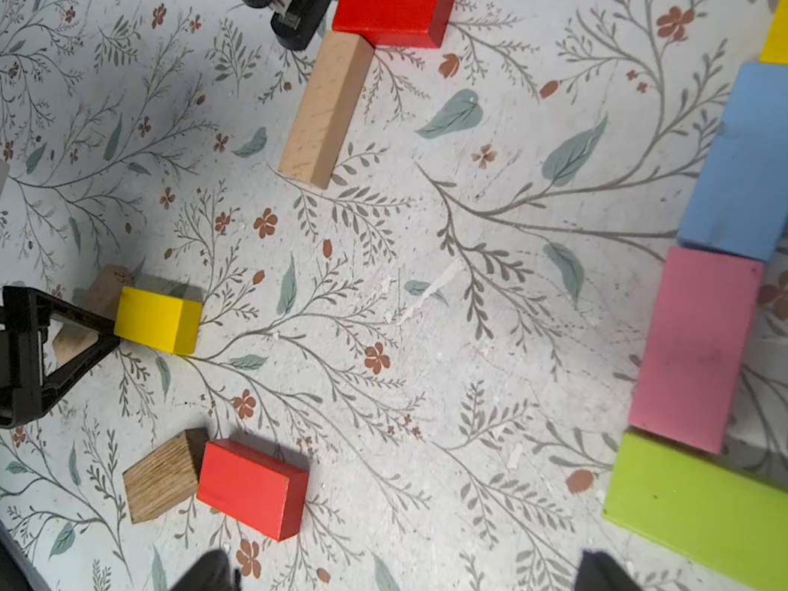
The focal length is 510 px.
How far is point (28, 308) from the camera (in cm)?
25.9
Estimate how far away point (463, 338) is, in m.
0.225
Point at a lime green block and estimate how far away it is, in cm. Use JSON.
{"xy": [724, 517], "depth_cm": 16.0}
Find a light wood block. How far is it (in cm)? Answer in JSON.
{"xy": [343, 61], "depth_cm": 26.0}
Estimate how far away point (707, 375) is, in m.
0.167
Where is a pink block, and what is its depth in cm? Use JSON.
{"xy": [704, 311], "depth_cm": 16.9}
